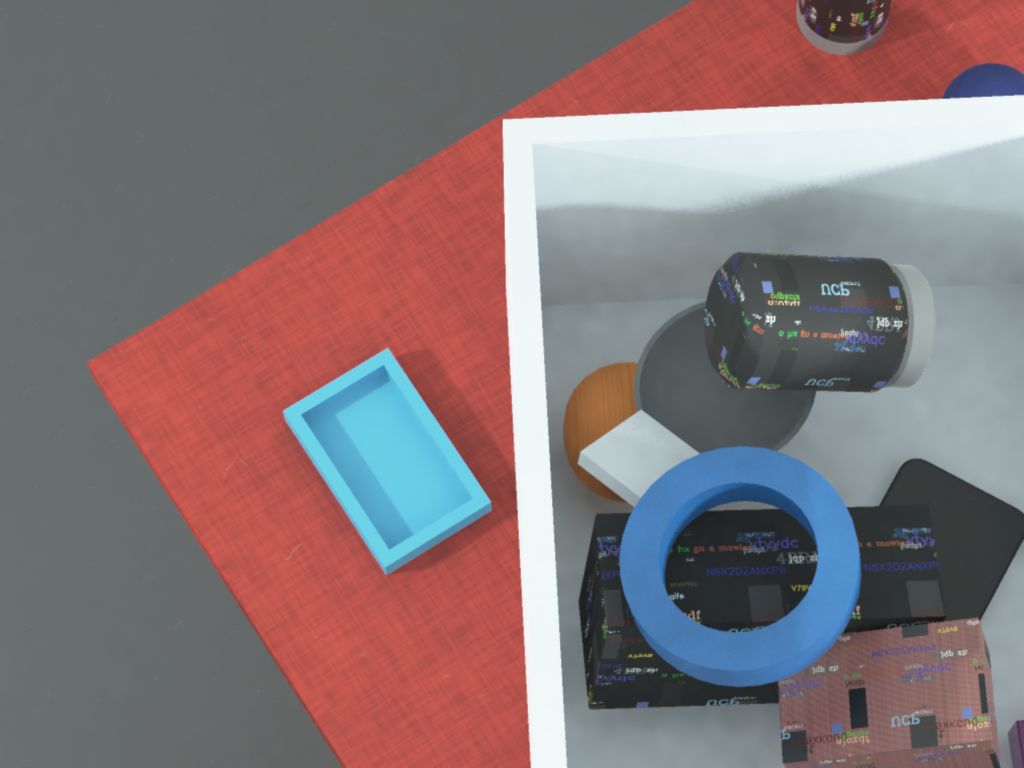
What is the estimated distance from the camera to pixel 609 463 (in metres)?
1.459

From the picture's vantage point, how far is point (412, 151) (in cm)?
236.3

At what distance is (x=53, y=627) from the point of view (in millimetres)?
2234

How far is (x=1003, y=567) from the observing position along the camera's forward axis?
1546 millimetres

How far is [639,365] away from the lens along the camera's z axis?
59.36 inches

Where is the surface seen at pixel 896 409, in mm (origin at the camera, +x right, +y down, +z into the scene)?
(207, 14, 1585)

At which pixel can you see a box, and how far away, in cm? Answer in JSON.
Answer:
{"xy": [894, 701], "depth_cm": 141.1}

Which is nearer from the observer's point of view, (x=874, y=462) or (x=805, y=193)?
(x=805, y=193)

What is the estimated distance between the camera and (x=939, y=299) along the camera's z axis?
1.605m

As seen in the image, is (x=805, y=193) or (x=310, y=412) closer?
(x=805, y=193)

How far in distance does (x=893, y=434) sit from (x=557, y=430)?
0.593 feet

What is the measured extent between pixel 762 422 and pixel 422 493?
0.633ft

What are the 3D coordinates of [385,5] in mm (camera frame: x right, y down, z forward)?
(-104, -310, 2407)

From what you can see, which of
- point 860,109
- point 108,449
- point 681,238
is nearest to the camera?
point 860,109

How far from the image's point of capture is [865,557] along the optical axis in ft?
4.744

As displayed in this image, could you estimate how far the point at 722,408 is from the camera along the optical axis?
1508 mm

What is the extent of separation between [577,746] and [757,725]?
9.4cm

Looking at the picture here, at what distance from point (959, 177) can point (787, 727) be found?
287 mm
